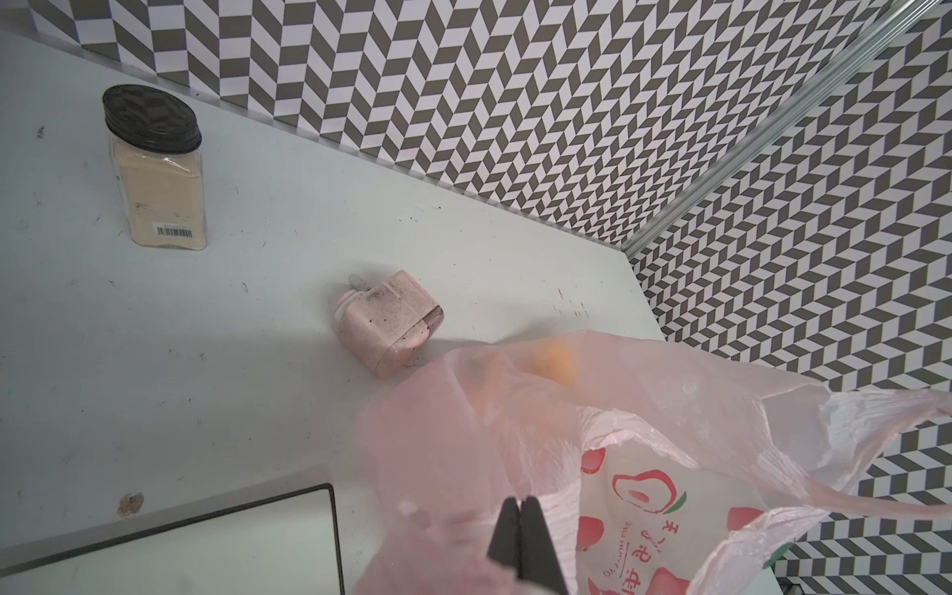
The real width of the pinkish box is roughly 8.9 cm.
Measured point to point, the black-lidded jar at (x=156, y=170) and the pinkish box at (x=389, y=322) are 17.7 cm apart.
The black-lidded jar appears at a camera distance of 22.2 cm.
The distance from the camera to the pinkish box is 30.1 cm.
